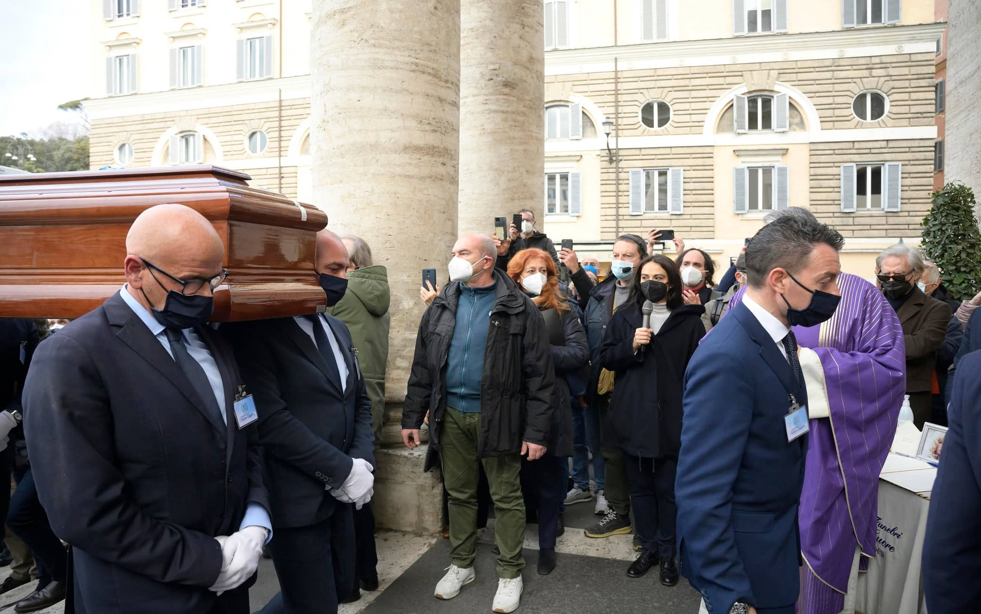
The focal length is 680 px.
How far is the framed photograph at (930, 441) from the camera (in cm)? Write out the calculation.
Opposite edges: (936, 424), (925, 461)
True span ≈ 20.2 cm
Span in pixels = sqrt((936 - 925)^2 + (461 - 424)^2) = 39 px
Distance from the camera = focal length * true span / span in pixels = 680 * 20.2 / 39 = 352.2 cm
